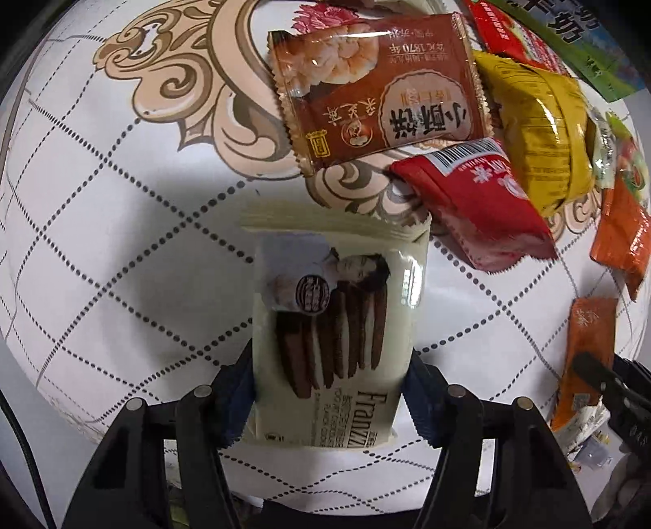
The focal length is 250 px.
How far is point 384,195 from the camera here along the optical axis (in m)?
0.111

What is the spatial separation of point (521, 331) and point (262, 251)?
16.1cm

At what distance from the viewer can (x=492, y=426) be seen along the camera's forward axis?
0.188ft

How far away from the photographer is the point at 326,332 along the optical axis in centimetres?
8.4

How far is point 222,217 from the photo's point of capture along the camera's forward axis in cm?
10.5

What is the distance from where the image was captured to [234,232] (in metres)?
0.107

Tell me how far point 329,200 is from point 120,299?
0.132 metres

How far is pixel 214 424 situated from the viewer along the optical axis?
0.197 feet

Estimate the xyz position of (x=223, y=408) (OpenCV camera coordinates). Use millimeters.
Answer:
(-32, 41, 65)

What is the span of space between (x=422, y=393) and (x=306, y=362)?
42 millimetres

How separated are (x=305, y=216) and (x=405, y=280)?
42mm

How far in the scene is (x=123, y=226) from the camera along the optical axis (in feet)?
0.332

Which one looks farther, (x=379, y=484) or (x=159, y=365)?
(x=379, y=484)

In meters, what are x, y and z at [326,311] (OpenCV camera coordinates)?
(0.000, 0.012, 0.084)

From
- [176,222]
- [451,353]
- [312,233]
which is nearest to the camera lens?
[312,233]

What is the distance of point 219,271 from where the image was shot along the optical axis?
0.111 meters

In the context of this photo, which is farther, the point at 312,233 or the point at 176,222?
the point at 176,222

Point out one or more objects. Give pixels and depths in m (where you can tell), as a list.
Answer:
- yellow pack (536, 130)
- white desk (101, 243)
- red pack (472, 202)
- brown biscuit pack (382, 89): 0.085 m
- pale cookie packet (334, 326): 0.084 m
